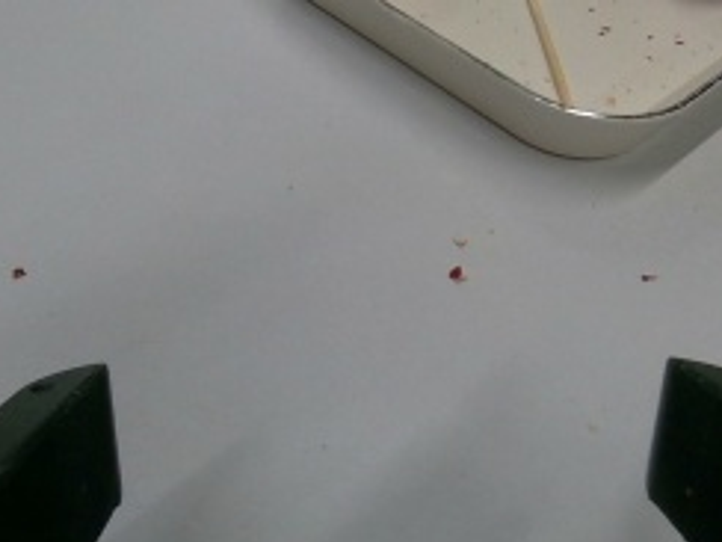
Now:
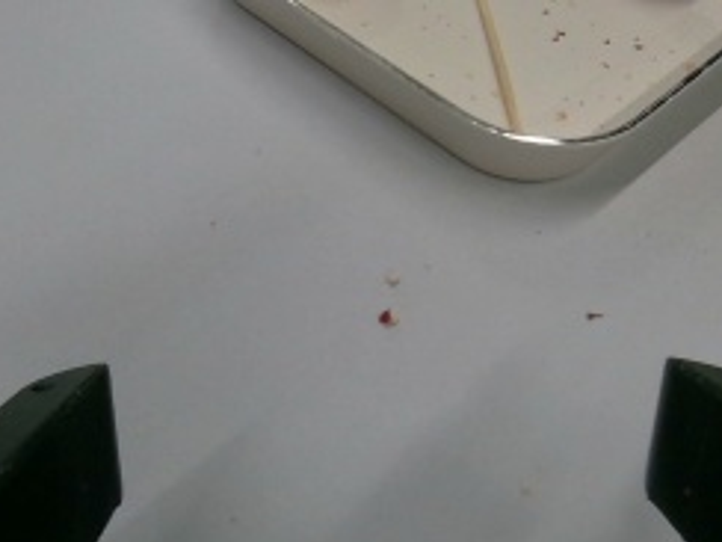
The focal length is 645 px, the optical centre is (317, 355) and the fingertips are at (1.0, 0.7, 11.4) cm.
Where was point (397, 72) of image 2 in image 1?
[457, 50]
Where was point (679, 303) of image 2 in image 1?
out of view
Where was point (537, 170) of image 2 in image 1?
[589, 146]
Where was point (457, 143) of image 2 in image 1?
[513, 120]
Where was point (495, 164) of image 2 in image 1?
[550, 140]
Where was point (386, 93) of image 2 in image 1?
[446, 75]
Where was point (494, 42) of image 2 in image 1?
[544, 35]
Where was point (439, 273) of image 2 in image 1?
[500, 239]
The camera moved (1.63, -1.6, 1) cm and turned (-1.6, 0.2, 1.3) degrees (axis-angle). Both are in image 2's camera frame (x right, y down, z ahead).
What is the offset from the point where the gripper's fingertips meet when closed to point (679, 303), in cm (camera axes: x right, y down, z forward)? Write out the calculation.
Match in image 1: out of view, so can't triangulate
Depth ≈ 14.8 cm
Right of the camera = (x - centre x) × depth / focal length = (679 - 317) × 14.8 / 645 = 8.3 cm
Down from the camera = (y - centre y) × depth / focal length = (303 - 355) × 14.8 / 645 = -1.2 cm
Offset = (right, down, depth) - fingertips = (8.3, -1.2, 14.8) - (1.0, 0.7, 11.4) = (7.3, -1.9, 3.4) cm
Would closing now pinch that exact spot? no
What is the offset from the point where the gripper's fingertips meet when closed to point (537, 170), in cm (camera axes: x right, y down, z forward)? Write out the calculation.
Match in image 1: (589, 146)
Lens distortion: small
Corrected for the turn = (589, 146) rotated by (1.6, -0.2, -1.3) degrees = (584, 120)
Parallax in y = 120 - 170 = -50 px
Pixels from centre = 120 - 355 = -235 px
Depth = (focal length × move down - pixels from centre × move ahead) / parallax = (645 × (-1.6) - (-235) × 1) / (-50) = (-1032 - (-235)) / (-50) = -797 / (-50) = 15.9 cm
Right of the camera = (x - centre x) × depth / focal length = (537 - 317) × 15.9 / 645 = 5.4 cm
Down from the camera = (y - centre y) × depth / focal length = (170 - 355) × 15.9 / 645 = -4.6 cm
Offset = (right, down, depth) - fingertips = (5.4, -4.6, 15.9) - (1.0, 0.7, 11.4) = (4.4, -5.3, 4.5) cm
Would closing now pinch that exact spot? no
